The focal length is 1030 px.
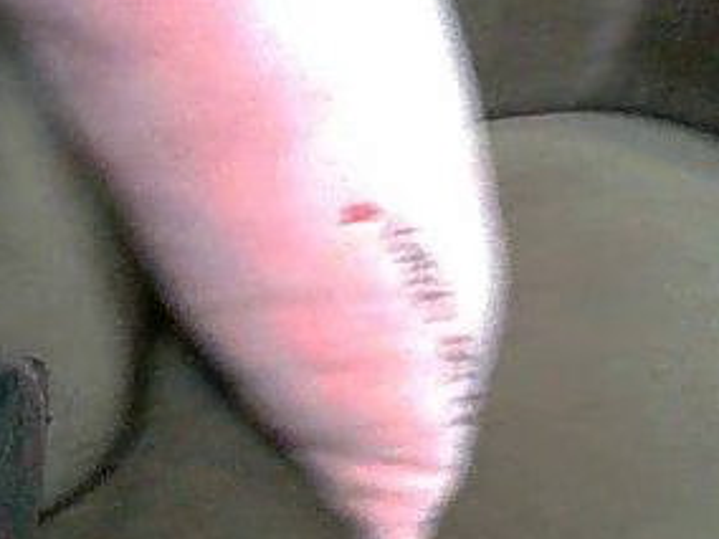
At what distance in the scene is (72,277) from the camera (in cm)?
42.3

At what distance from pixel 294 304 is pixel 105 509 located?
141 millimetres

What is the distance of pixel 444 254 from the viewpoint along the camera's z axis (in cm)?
42.4

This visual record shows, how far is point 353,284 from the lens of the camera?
1.330ft

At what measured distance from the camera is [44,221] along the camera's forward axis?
0.407 metres

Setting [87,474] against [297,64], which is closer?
[297,64]

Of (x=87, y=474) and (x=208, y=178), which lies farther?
(x=87, y=474)

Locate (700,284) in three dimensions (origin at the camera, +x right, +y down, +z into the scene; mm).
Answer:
(201, 9, 618)

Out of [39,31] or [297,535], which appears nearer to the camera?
[39,31]

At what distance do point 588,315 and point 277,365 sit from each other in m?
0.226

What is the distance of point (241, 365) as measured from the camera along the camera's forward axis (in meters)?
0.434

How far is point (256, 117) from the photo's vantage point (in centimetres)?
37.2

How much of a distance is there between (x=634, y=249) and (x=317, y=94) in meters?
0.324

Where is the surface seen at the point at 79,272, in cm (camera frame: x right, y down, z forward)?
(-11.8, 0.1, 42.7)

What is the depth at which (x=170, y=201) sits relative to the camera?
0.393 meters

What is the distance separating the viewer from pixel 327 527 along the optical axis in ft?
1.537

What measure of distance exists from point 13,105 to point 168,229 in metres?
0.076

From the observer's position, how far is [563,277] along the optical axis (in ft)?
1.988

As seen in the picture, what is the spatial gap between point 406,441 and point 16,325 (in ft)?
0.553

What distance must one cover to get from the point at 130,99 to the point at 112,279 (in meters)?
0.106

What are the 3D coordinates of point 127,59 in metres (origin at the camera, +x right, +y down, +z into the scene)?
(-0.082, -0.074, 0.363)
